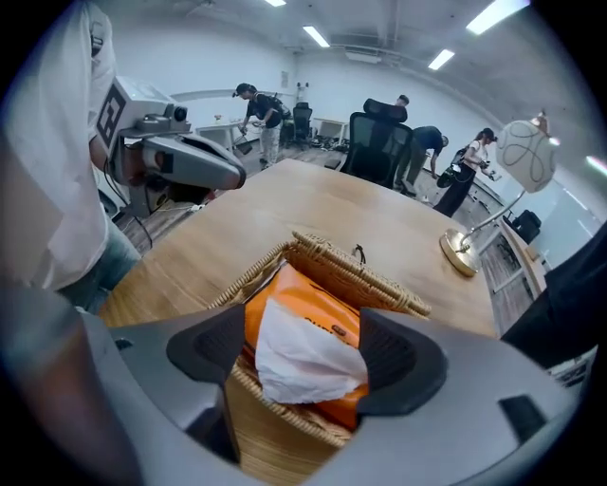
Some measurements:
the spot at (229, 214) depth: 32 cm
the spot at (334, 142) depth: 374 cm
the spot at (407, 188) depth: 80 cm
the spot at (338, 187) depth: 44 cm
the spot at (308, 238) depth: 16 cm
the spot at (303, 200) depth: 37 cm
